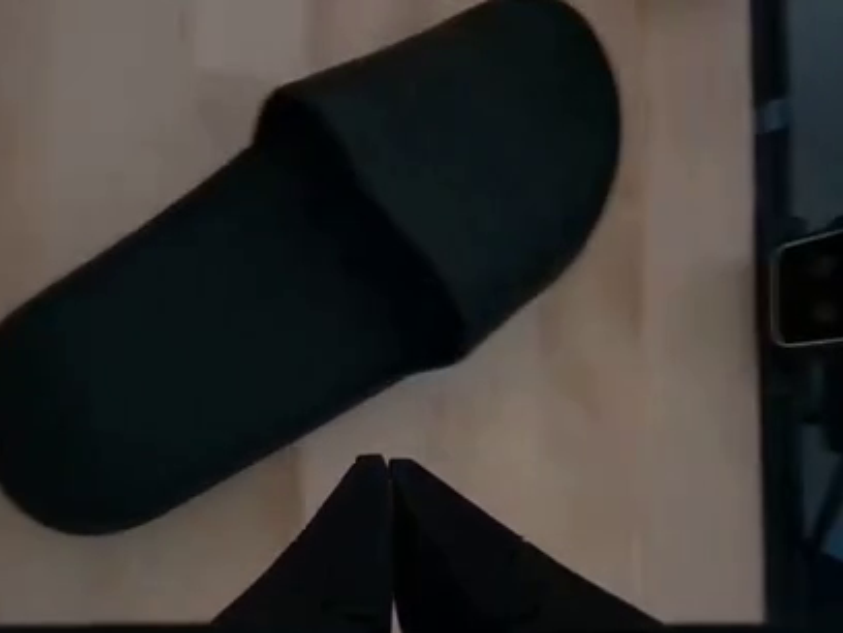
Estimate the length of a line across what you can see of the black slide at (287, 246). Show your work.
Real size ≈ 8.9 cm
Endpoints: (239, 154), (366, 396)
Size in the image = sqrt((366 - 239)^2 + (396 - 154)^2) = 273 px
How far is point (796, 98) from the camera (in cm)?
29.7
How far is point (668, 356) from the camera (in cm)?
26.9
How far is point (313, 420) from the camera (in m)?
0.216
